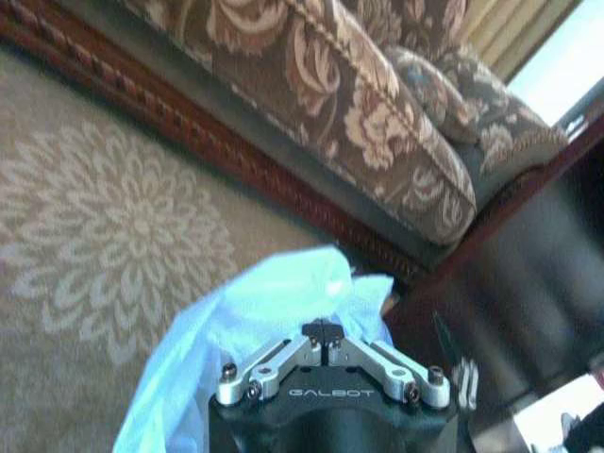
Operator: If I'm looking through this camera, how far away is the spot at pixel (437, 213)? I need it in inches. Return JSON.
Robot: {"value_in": 37.9}
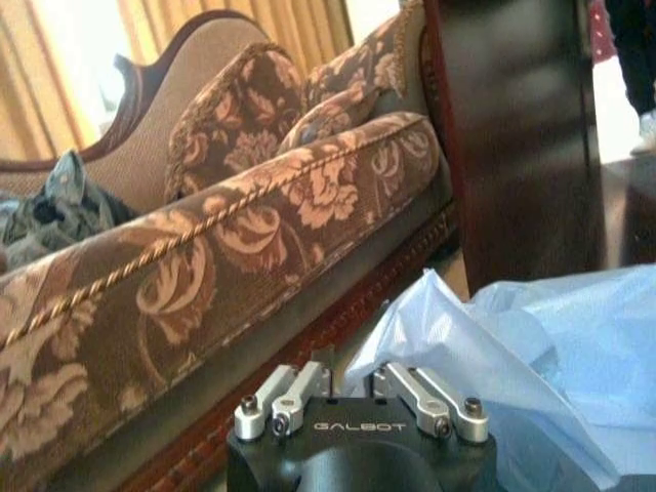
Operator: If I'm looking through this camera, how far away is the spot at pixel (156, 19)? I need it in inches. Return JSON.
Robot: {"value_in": 79.5}
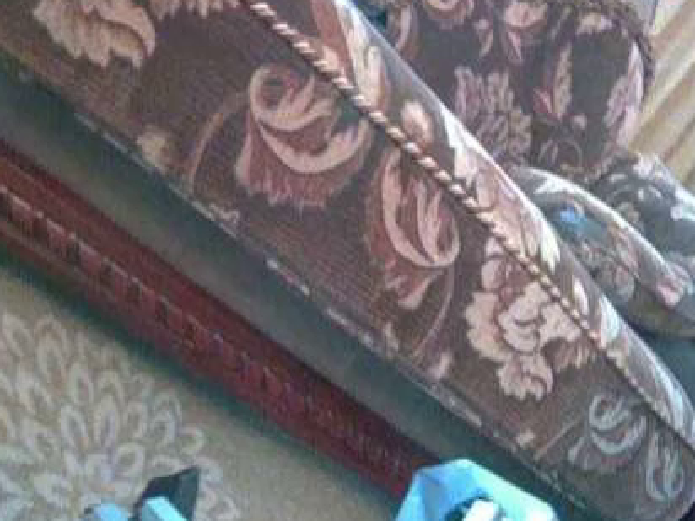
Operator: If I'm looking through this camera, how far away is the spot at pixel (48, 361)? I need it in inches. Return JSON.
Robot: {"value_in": 24.8}
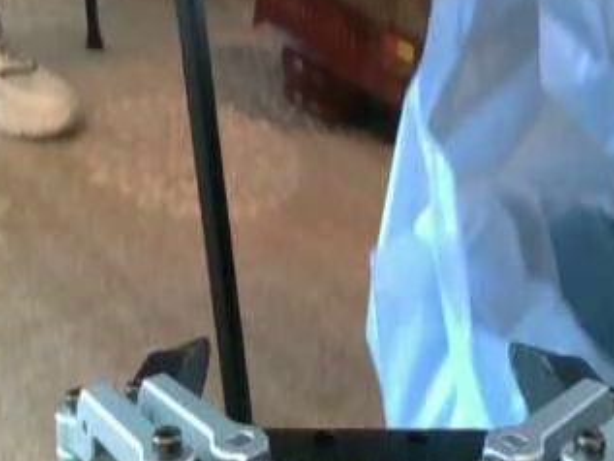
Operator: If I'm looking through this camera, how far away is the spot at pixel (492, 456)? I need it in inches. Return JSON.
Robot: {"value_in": 4.9}
